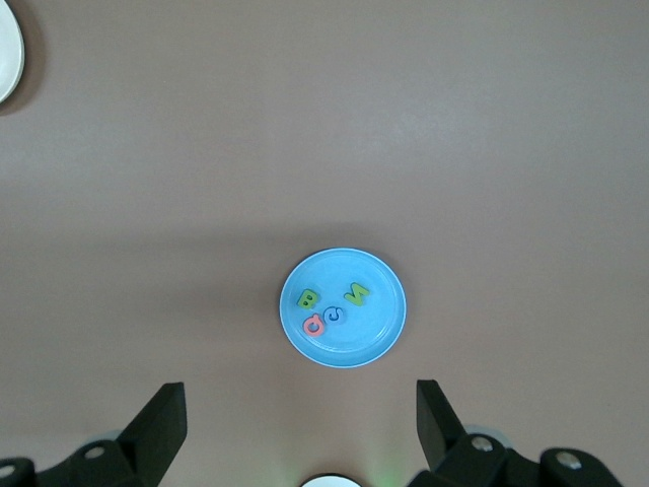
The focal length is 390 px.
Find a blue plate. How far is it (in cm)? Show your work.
Pixel: (377, 328)
Edge pixels: (279, 307), (406, 307)
Apparent size = 406 − 279 = 127 px
Real size ≈ 19.9 cm
Distance from the camera = focal length × real size / apparent size = 390 × 19.9 / 127 = 61.1 cm
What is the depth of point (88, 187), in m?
0.62
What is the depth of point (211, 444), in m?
0.70
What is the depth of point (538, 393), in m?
0.65
